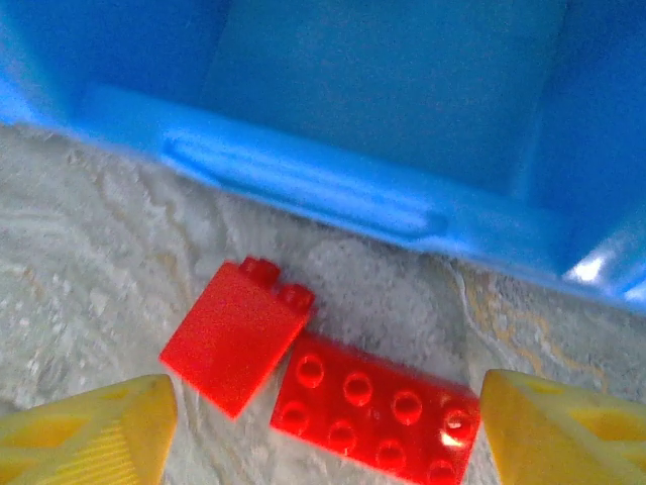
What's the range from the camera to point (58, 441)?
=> Approximately 7.2 cm.
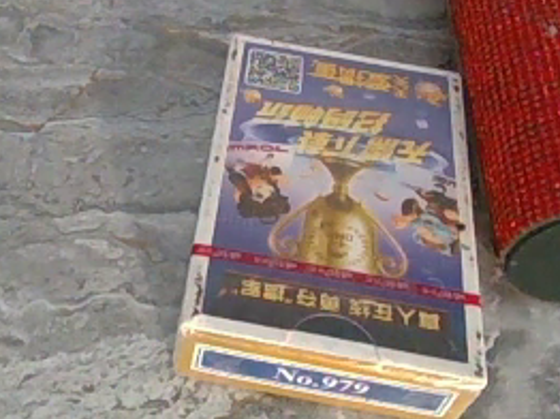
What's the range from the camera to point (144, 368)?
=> Approximately 17.4 cm.
